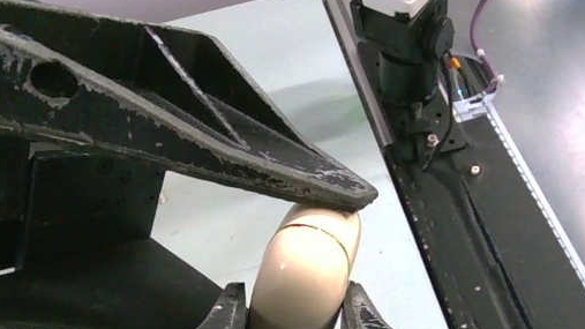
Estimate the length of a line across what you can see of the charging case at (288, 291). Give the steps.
True size ~ 2.1 cm
Edges: (255, 281), (339, 307)
Apparent size = sqrt((339 - 255)**2 + (307 - 281)**2) = 88 px
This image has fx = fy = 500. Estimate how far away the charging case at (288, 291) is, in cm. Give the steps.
Distance from the camera = focal length * true size / apparent size = 500 * 2.1 / 88 = 11.9 cm
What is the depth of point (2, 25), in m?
0.11
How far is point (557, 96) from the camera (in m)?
0.55
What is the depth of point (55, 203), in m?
0.15
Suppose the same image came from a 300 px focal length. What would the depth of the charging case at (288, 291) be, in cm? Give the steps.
Distance from the camera = focal length * true size / apparent size = 300 * 2.1 / 88 = 7.2 cm
